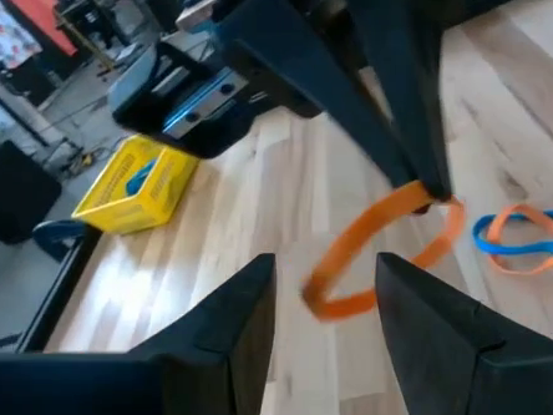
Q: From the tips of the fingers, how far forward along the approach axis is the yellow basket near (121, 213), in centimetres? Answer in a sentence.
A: Counting only the direction the gripper points, the yellow basket near (121, 213) is ahead of the jaw tips by 32.6 centimetres.
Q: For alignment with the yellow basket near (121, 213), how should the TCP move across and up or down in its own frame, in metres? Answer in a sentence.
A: Aligning the claw with the yellow basket near (121, 213) in gripper coordinates takes 0.206 metres left and 0.111 metres down.
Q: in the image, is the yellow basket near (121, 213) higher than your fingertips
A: Yes.
